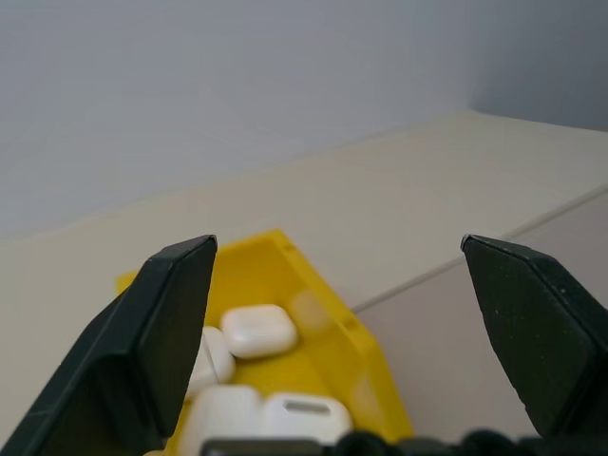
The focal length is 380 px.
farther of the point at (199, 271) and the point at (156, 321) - the point at (199, 271)
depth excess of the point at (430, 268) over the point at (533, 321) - 10.6 inches
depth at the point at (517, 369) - 3.1 inches
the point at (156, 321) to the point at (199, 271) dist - 1.0 inches
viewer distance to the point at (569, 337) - 2.5 inches
